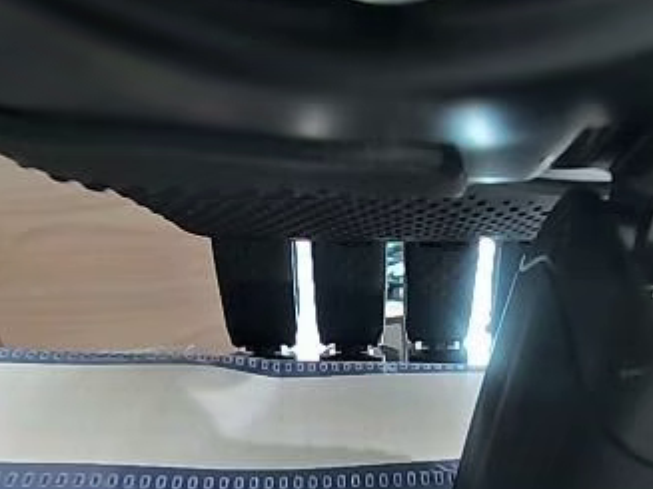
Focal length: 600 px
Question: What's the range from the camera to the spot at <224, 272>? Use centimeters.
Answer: approximately 12.9 cm

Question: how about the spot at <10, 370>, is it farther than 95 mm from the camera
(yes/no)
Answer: yes

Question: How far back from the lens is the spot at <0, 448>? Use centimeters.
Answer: approximately 10.5 cm

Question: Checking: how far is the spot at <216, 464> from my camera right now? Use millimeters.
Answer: approximately 100 mm

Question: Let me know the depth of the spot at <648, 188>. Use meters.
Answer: approximately 0.053 m

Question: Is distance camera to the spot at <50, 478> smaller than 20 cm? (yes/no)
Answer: yes

